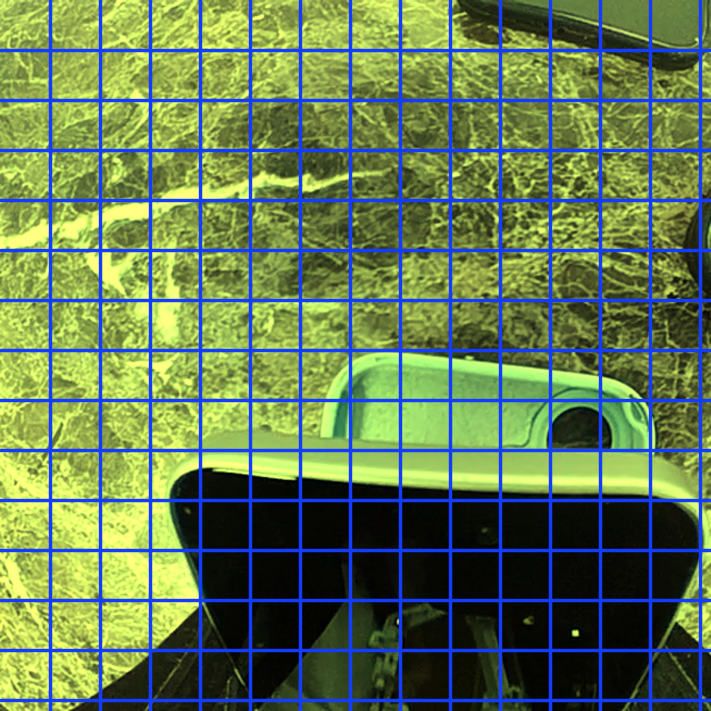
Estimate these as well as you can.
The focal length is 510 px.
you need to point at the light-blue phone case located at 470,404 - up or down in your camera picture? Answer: Up.
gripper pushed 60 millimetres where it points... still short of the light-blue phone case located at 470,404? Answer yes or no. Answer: No.
